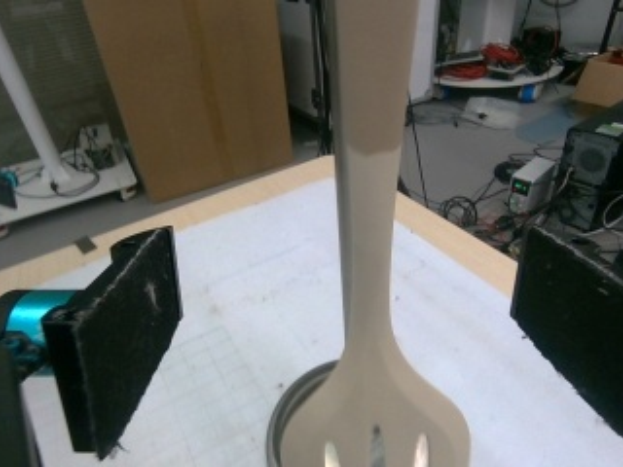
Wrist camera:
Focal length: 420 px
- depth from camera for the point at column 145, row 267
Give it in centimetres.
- 8 cm
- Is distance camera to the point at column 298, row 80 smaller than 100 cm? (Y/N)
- N
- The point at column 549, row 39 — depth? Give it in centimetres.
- 287 cm
